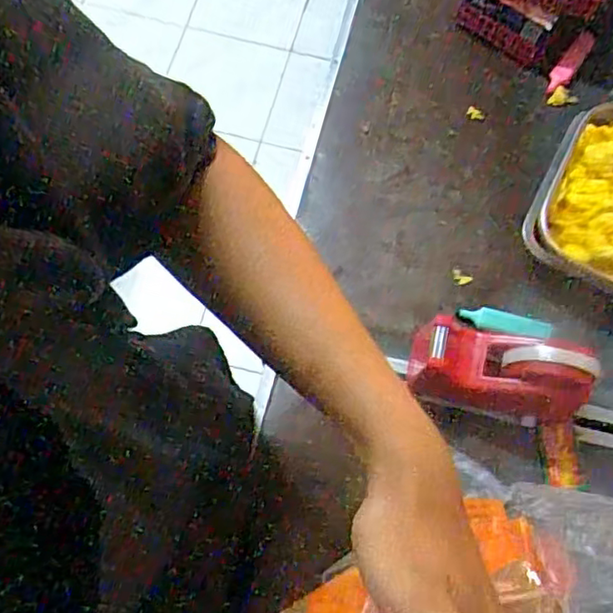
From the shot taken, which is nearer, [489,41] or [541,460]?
[541,460]

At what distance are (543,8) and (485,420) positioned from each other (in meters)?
0.493

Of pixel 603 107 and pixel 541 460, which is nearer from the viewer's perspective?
pixel 541 460

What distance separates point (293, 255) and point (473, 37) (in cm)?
54.0

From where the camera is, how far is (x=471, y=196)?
707 millimetres

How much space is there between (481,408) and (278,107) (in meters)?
1.495

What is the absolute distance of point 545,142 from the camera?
2.378ft

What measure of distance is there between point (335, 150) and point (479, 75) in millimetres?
202

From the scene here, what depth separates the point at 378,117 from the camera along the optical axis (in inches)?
30.02

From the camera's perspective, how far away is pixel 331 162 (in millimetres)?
738

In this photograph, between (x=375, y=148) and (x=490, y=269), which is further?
(x=375, y=148)

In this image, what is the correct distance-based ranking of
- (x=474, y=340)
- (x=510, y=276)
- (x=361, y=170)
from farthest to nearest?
(x=361, y=170) → (x=510, y=276) → (x=474, y=340)

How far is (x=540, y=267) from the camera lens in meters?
0.646

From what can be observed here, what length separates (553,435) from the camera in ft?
1.949

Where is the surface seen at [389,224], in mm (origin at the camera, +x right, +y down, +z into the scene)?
(94, -92, 699)

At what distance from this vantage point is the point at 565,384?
539 millimetres

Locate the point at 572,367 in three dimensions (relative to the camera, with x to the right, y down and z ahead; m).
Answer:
(0.231, 0.053, 0.528)

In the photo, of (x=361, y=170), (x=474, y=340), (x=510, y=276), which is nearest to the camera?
(x=474, y=340)

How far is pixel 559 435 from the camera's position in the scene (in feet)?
1.983

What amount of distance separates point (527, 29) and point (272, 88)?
1231mm

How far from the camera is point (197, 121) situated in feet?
1.193

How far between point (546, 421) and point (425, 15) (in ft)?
1.655

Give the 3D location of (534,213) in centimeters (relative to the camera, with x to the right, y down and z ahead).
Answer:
(24.1, -9.8, 65.0)
